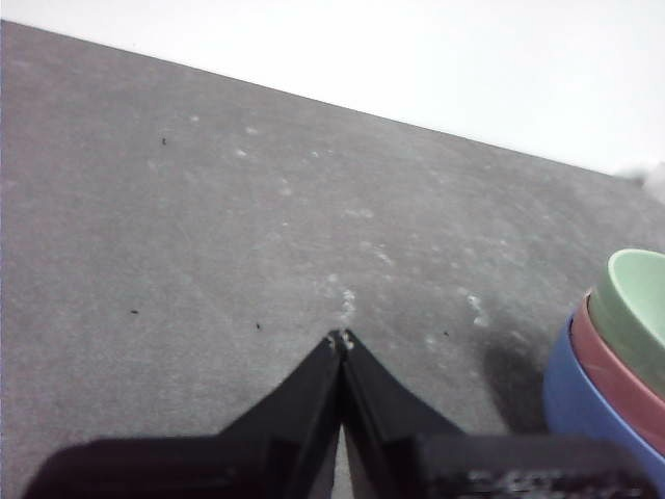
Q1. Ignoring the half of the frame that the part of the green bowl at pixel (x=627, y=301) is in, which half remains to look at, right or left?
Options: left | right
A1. left

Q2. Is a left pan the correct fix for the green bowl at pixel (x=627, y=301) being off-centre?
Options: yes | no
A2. no

